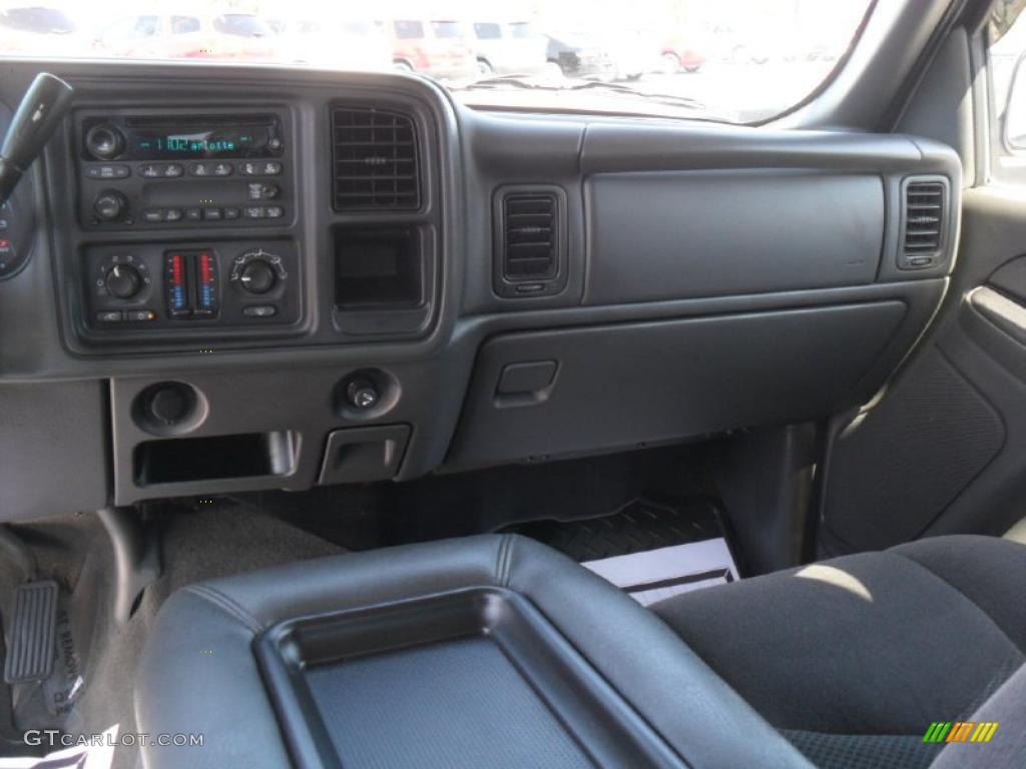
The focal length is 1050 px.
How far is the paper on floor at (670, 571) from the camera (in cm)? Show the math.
Edges: (586, 568), (727, 542)
Real span ≈ 35.3 cm
Apparent span = √((727 - 586)² + (568 - 542)²) = 143 px
Depth = focal length × real span / apparent span = 1050 × 35.3 / 143 = 259.2 cm
